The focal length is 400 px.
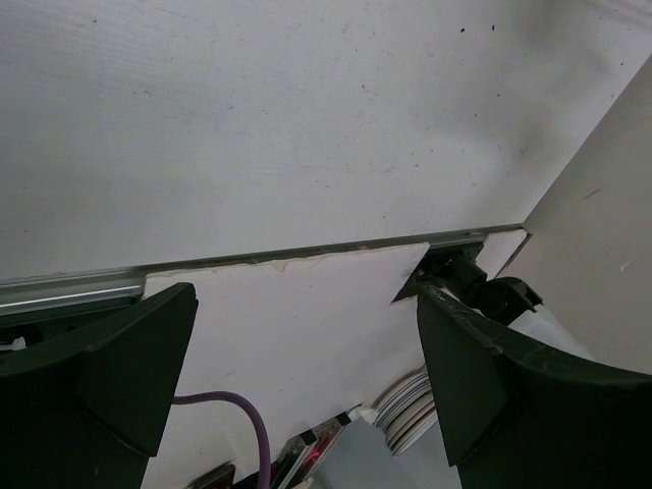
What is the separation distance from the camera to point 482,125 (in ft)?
1.544

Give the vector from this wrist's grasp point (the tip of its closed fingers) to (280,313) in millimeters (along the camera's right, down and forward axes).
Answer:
(-38, 58, 313)

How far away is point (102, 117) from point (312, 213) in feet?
0.676

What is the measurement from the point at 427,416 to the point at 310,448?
0.943ft

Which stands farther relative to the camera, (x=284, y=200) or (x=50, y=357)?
(x=284, y=200)

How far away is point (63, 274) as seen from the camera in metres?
0.271

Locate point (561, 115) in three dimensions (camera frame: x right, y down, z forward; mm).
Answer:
(360, -196, 585)

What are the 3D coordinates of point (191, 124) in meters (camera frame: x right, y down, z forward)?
(-0.082, -0.080, 0.257)

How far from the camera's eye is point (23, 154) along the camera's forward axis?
0.211 m

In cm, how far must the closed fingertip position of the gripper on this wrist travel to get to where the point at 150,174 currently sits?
16.7

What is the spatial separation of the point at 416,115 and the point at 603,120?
0.548 meters

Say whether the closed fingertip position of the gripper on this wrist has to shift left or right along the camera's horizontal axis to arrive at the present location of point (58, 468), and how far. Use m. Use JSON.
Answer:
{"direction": "left", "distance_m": 0.045}

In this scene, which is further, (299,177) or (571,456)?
(299,177)

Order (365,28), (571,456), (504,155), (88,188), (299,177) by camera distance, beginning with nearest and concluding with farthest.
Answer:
(571,456) < (88,188) < (365,28) < (299,177) < (504,155)

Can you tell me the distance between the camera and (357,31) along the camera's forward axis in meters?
0.285

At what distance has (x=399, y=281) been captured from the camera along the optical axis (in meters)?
0.609

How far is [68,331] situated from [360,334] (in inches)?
17.73

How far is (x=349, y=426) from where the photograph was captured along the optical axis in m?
1.106

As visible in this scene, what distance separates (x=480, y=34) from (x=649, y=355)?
710 millimetres

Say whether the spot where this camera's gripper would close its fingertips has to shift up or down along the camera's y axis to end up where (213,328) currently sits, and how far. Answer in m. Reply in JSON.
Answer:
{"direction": "down", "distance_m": 0.065}

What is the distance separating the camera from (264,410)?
627mm

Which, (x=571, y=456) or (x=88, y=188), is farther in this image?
(x=88, y=188)

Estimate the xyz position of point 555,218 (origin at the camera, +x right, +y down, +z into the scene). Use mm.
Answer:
(494, -62, 825)

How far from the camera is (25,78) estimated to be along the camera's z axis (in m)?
0.192

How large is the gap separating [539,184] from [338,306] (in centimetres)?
45.6

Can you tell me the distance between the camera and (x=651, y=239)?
2.345 feet

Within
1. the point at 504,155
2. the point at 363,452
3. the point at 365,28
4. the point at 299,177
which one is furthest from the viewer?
the point at 363,452
